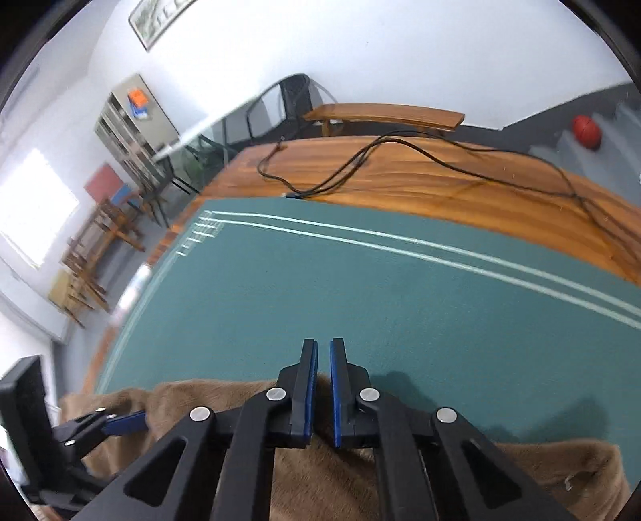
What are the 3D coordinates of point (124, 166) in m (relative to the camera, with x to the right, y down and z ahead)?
(-2.528, -1.458, 2.158)

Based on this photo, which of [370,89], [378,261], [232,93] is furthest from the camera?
[232,93]

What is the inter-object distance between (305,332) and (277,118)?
2257mm

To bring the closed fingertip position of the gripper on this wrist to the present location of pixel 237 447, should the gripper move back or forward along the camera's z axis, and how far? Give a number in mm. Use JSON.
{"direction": "back", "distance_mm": 78}

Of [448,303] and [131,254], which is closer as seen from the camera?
[448,303]

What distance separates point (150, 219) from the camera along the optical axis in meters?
2.54

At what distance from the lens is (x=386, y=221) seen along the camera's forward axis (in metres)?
0.22

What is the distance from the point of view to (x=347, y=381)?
8.7cm

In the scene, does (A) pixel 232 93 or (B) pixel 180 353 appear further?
(A) pixel 232 93

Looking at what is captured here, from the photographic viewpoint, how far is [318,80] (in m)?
1.41

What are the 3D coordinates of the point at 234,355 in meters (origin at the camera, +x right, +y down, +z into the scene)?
(-0.073, 0.062, 0.190)

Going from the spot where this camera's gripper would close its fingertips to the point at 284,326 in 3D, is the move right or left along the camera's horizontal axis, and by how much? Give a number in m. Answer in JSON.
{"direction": "left", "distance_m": 0.031}

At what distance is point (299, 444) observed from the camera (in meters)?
0.06

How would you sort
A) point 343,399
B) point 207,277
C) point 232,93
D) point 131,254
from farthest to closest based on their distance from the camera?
1. point 131,254
2. point 232,93
3. point 207,277
4. point 343,399

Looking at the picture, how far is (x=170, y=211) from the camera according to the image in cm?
240.3

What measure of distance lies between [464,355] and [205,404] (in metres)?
0.18

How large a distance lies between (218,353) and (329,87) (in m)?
1.95

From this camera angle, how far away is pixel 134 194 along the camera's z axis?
2356mm

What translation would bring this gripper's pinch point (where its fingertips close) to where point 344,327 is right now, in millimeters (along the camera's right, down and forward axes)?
(14, -3, 46)

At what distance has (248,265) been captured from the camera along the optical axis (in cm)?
24.4

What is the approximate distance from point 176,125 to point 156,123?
304 mm

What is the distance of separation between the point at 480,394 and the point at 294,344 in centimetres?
13.5

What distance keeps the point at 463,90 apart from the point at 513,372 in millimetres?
1724

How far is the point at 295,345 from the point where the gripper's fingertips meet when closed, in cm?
5.6

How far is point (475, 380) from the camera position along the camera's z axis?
124mm

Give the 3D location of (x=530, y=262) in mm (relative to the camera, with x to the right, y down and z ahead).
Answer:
(167, -15, 147)
